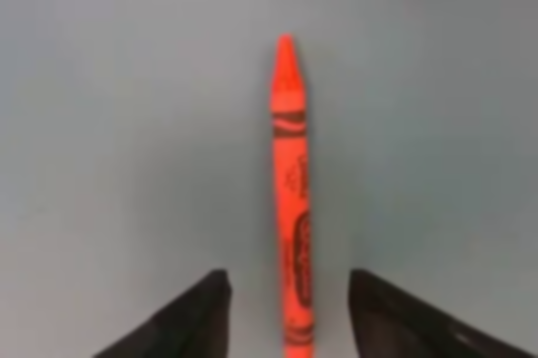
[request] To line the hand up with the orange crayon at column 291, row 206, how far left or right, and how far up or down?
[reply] Right by 0.0 cm, then up by 2.4 cm.
